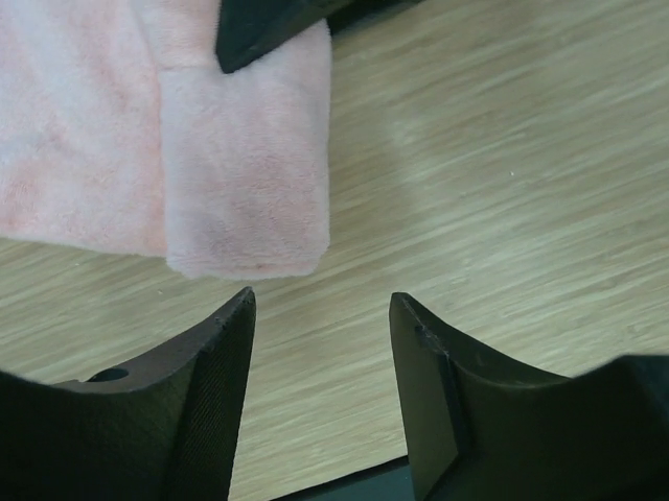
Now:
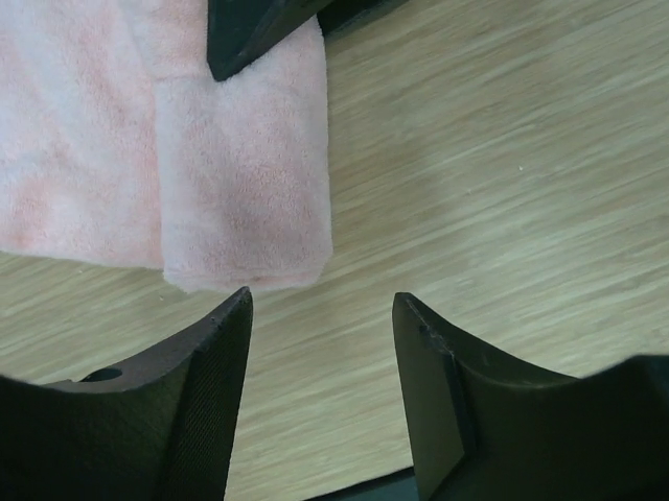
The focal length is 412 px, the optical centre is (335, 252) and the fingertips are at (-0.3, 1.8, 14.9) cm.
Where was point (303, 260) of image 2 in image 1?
[305, 249]
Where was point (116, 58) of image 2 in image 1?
[119, 45]
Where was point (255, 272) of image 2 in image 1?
[259, 260]
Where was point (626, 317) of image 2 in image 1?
[604, 315]
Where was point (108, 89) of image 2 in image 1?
[109, 74]
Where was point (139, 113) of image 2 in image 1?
[141, 100]
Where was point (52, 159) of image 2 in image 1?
[48, 142]
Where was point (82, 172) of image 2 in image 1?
[78, 157]
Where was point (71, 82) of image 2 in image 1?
[72, 66]
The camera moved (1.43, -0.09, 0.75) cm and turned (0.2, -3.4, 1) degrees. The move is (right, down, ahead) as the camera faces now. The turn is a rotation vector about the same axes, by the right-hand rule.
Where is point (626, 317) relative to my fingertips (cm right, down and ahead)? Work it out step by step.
Match in image 1: (604, 315)
Lens distortion: small
Corrected for the turn = (604, 315) rotated by (-0.2, 3.4, -1) degrees = (642, 314)
Shift in x = 642 - 626 = 16 px
Pixels from centre = 642 - 335 = 307 px
Depth = (focal length · move right - pixels from centre · move ahead) / shift = (412 · 1.43 - 307 · 0.75) / 16 = (589.16 - 230.25) / 16 = 358.91 / 16 = 22.4 cm
Right of the camera ≈ 16.1 cm
Down from the camera ≈ 3.6 cm
Offset = (right, down, depth) - fingertips = (16.1, 3.6, 22.4) - (-0.3, 1.8, 14.9) = (16.4, 1.8, 7.5) cm
Between the fingers? no
